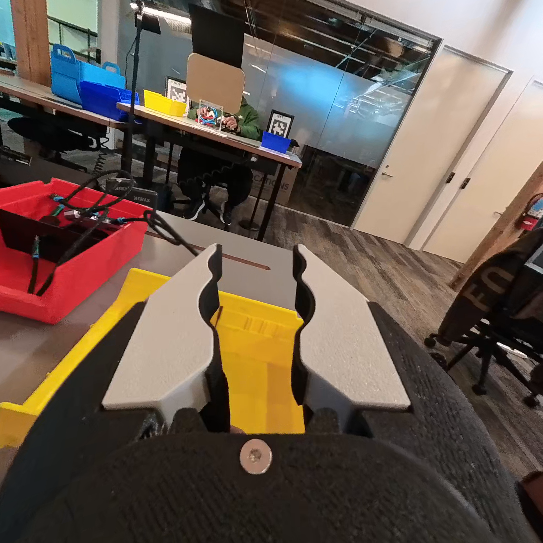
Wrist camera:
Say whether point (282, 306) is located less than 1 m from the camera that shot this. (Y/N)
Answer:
Y
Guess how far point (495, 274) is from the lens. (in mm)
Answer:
1597 mm
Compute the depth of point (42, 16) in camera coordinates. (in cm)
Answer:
213.8 cm
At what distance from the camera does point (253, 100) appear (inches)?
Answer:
140.7 in
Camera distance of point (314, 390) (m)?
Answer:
0.071 m
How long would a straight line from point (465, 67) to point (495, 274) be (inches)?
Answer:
126.9 in
